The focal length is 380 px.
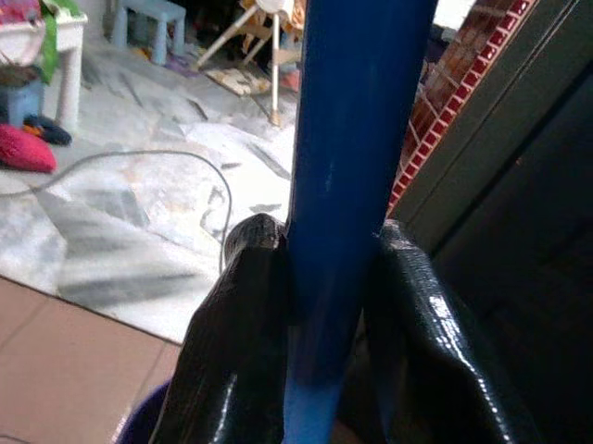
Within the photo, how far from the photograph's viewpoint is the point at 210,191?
1.44 metres

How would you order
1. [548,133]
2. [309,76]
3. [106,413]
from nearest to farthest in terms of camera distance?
1. [309,76]
2. [548,133]
3. [106,413]

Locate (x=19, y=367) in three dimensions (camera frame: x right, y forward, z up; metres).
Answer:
(-0.564, 0.763, -0.305)

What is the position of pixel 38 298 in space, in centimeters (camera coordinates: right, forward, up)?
(-60.5, 87.5, -18.9)

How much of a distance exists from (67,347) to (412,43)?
0.97 metres

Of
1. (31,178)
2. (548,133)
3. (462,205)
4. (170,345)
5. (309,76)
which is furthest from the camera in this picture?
(31,178)

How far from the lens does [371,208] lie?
0.232 ft

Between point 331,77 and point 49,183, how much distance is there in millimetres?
1338

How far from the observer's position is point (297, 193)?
0.07 meters

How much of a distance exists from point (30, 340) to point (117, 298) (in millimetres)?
194

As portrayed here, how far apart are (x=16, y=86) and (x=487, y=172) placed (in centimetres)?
136.2

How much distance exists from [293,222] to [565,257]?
0.62m

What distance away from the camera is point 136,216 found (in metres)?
1.19

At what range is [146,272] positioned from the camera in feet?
3.41

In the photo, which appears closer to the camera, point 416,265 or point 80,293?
point 416,265

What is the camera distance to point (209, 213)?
133.3cm

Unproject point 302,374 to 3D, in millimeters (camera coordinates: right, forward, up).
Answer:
(1, 95, -40)

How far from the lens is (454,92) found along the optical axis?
56.8cm

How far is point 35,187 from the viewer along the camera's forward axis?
1.12 m

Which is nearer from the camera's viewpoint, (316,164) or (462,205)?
(316,164)

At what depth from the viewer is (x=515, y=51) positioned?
51.2 cm

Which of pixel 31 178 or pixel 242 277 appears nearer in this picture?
pixel 242 277

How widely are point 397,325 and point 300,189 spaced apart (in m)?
0.03
